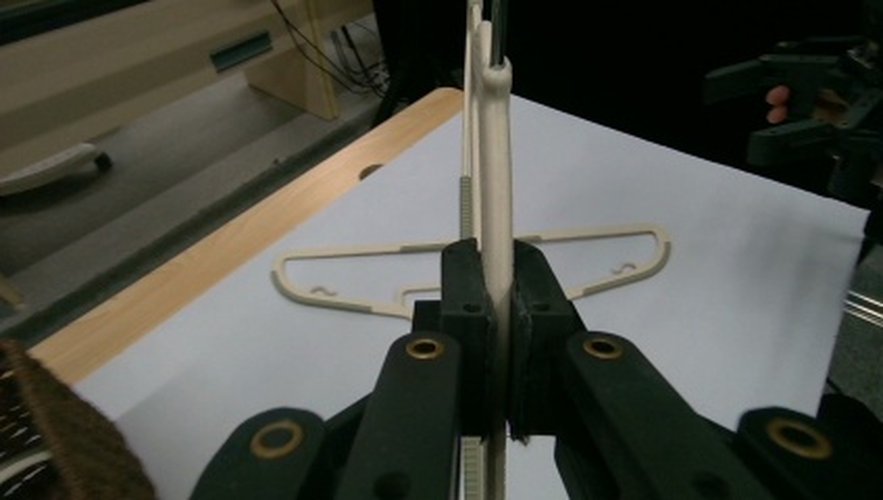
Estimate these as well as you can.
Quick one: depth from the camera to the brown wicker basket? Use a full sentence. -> The camera sees the brown wicker basket at a depth of 0.232m.
